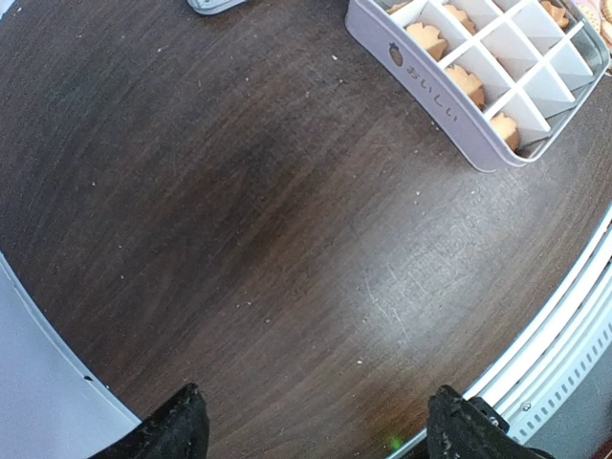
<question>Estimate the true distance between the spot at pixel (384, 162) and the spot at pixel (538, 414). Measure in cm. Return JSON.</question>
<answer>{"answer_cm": 31.3}</answer>
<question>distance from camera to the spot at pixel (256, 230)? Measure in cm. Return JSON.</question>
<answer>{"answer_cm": 23.9}</answer>
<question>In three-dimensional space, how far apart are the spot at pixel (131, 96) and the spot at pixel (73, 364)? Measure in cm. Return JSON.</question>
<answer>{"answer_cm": 26.9}</answer>
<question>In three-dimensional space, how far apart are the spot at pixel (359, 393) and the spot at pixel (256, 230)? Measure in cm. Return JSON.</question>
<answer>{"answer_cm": 16.0}</answer>
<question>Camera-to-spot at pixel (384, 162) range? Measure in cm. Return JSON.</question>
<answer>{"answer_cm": 23.6}</answer>
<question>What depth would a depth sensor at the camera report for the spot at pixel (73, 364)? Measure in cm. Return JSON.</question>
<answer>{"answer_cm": 25.0}</answer>
